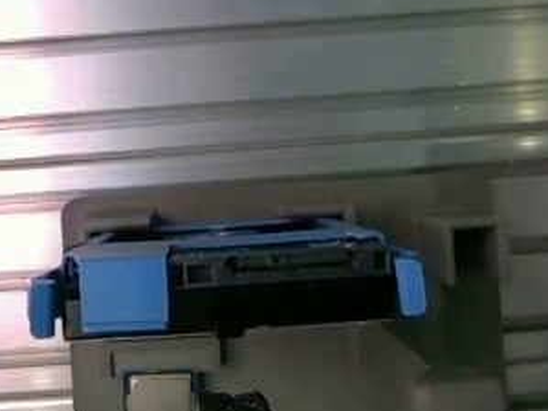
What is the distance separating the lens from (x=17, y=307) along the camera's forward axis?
1.200 ft

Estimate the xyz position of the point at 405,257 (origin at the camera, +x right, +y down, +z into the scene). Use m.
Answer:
(0.038, 0.015, 0.222)

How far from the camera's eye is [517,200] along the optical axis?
38.9 cm

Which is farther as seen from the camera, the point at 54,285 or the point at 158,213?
the point at 158,213

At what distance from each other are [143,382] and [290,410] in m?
0.076

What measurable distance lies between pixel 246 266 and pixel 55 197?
17.9 cm

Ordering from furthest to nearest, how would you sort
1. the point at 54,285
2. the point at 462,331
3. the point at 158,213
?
the point at 462,331 > the point at 158,213 > the point at 54,285

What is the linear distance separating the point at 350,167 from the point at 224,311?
17.5 centimetres

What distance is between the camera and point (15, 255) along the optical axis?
1.196 ft

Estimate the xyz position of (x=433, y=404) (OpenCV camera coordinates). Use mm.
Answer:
(49, 62, 240)

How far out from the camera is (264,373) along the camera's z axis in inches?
14.70

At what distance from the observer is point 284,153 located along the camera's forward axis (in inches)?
14.78

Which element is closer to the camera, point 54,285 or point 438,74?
point 54,285

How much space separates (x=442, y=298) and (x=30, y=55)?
24.5cm

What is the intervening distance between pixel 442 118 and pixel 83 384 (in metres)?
0.227

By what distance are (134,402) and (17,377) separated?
66 mm

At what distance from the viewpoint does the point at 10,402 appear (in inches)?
14.53

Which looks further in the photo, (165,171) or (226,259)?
(165,171)

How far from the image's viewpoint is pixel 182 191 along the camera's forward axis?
366mm

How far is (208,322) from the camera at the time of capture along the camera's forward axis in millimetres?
221

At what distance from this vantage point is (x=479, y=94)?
0.384m

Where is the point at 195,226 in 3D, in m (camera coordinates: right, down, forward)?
(-0.039, 0.010, 0.355)

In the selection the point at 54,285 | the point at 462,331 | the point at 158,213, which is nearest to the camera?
the point at 54,285
